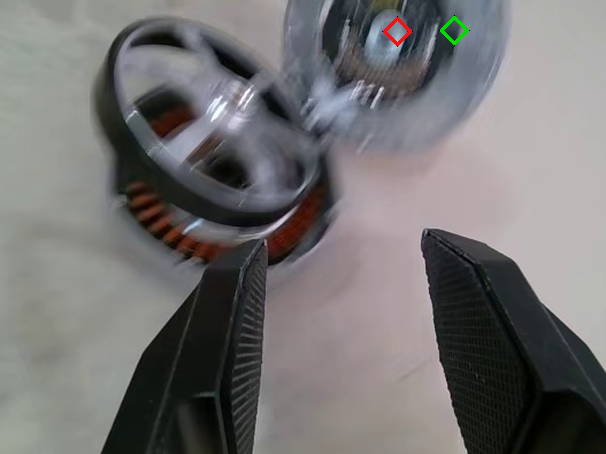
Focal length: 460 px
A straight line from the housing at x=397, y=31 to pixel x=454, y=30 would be 22 millimetres long.
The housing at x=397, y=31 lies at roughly 175 millimetres from the camera.
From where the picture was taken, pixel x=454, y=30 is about 164 millimetres away.
